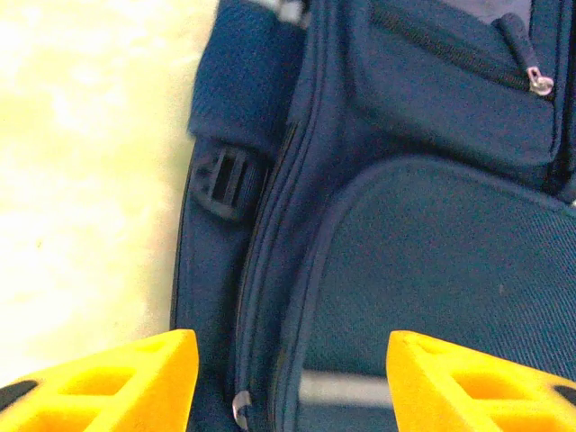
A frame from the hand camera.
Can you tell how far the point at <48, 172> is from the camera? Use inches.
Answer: Roughly 6.8 in from the viewpoint.
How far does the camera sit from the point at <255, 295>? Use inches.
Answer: It's roughly 5.5 in from the lens.
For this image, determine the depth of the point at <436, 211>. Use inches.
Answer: Roughly 5.9 in.
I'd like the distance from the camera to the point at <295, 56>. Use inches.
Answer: Around 7.1 in.
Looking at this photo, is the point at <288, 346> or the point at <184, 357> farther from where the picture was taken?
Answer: Looks like the point at <288, 346>.
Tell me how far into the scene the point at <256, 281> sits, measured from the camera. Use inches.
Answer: Its depth is about 5.6 in.
